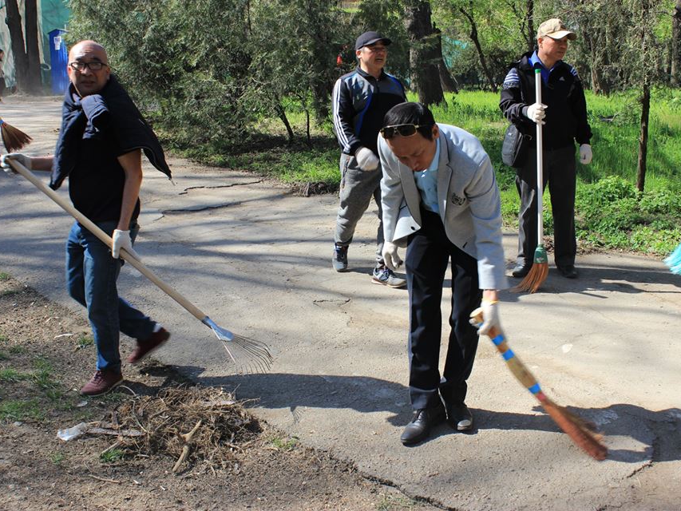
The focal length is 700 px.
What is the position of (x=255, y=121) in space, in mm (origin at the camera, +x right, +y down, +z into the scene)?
(-1367, -2141, 11292)

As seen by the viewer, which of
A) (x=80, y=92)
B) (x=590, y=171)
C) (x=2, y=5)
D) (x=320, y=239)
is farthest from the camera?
(x=2, y=5)

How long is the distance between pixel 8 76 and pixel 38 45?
1715 mm

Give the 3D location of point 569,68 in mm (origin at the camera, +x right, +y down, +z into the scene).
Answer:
(1906, -1557, 5831)

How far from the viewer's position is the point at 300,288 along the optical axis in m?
5.98

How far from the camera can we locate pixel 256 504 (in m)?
3.22

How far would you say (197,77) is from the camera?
448 inches

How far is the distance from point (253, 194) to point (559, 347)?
558cm

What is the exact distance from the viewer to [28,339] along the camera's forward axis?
503cm

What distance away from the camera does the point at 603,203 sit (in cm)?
772

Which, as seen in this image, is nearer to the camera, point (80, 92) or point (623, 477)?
point (623, 477)

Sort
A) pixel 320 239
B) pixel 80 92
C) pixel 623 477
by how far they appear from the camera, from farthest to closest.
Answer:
pixel 320 239 → pixel 80 92 → pixel 623 477

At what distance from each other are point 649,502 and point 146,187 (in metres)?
8.02

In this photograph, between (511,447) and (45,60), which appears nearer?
(511,447)

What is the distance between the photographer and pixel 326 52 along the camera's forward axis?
10.4 meters

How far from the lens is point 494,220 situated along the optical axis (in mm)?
3325

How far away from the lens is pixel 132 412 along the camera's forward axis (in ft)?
12.8

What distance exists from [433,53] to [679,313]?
7791 mm

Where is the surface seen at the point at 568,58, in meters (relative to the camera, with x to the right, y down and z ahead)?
(3.08, -2.66, 9.49)

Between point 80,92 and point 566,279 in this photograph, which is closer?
point 80,92

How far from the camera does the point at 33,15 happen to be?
25.9 meters

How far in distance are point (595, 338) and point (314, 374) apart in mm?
1950

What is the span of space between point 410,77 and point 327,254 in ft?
18.7
